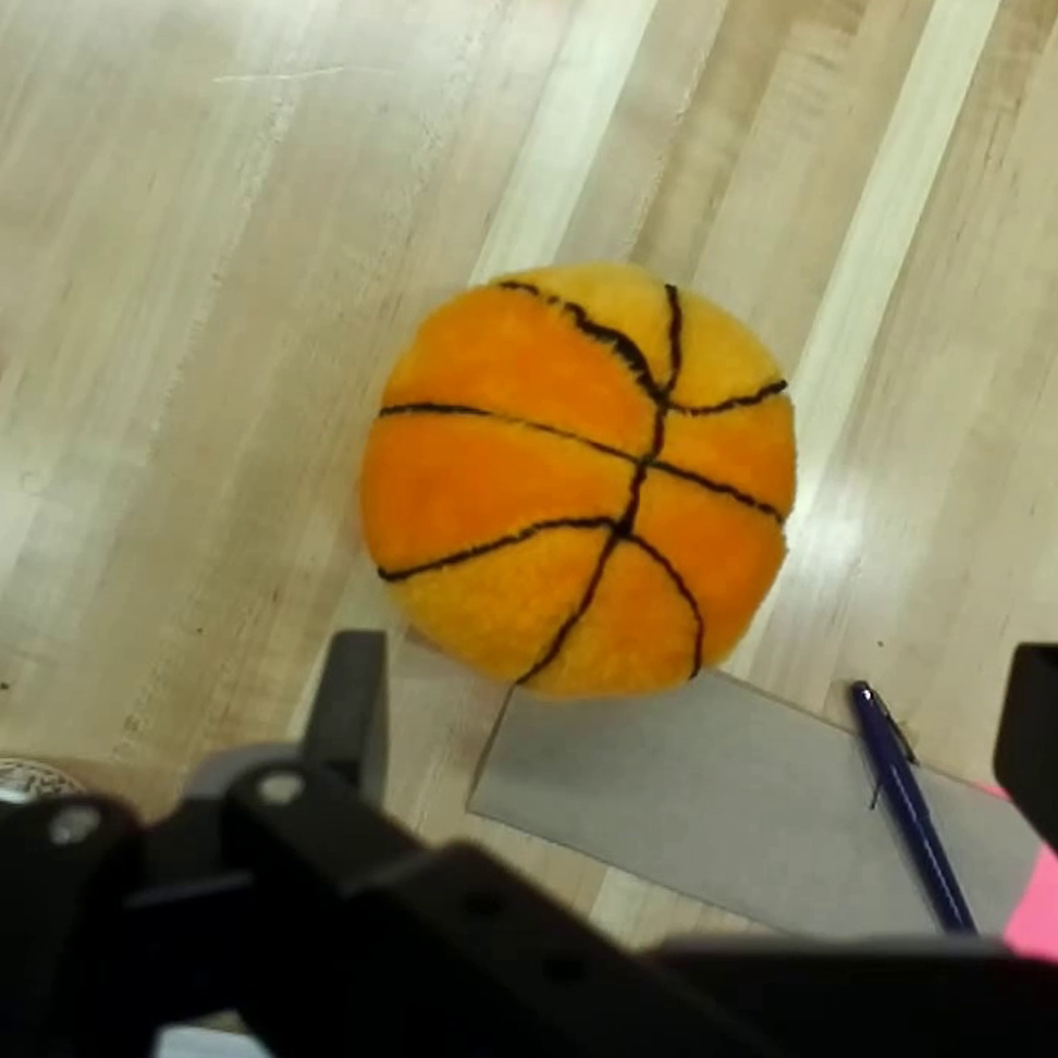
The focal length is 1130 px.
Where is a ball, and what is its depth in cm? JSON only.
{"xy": [577, 459], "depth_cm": 30.9}
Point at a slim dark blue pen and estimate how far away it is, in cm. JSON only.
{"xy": [898, 789], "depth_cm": 43.1}
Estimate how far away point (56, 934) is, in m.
0.091
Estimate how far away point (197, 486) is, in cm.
38.7
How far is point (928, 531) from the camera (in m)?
0.446
